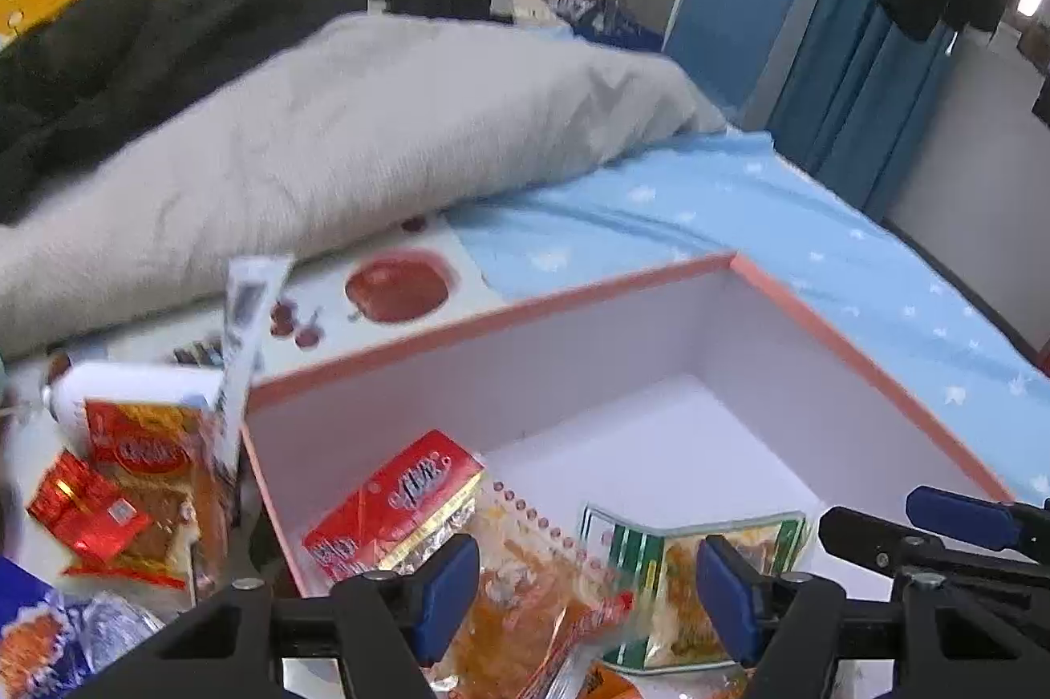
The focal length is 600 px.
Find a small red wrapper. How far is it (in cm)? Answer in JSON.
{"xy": [84, 511], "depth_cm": 25.3}
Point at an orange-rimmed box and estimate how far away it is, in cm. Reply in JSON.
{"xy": [681, 394], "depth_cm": 44.1}
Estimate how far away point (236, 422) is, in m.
0.224
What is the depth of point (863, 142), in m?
1.997
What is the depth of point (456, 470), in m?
0.309
